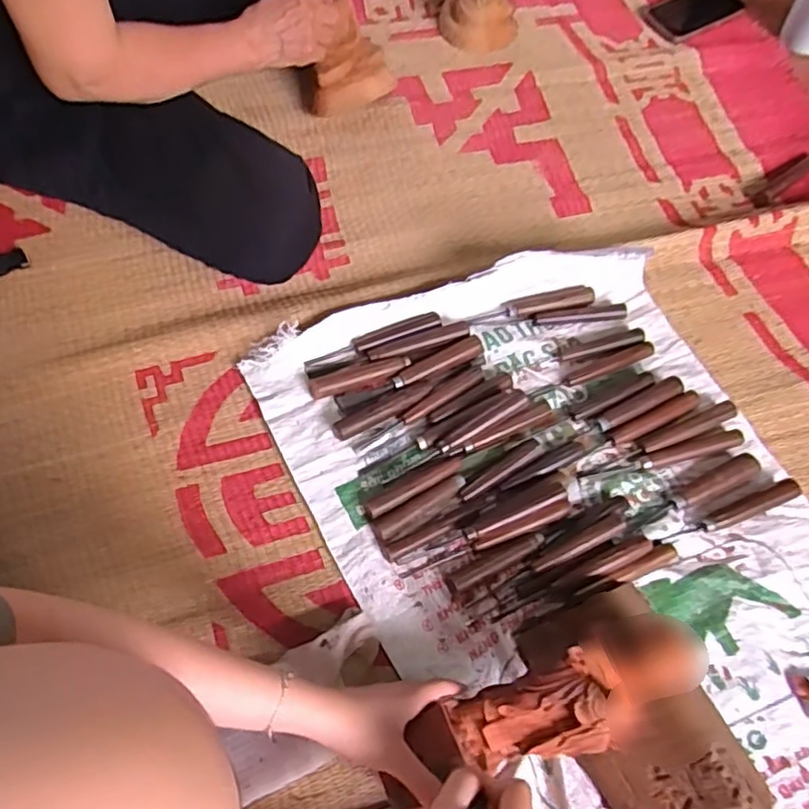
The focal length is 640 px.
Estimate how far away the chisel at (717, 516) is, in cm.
64.3
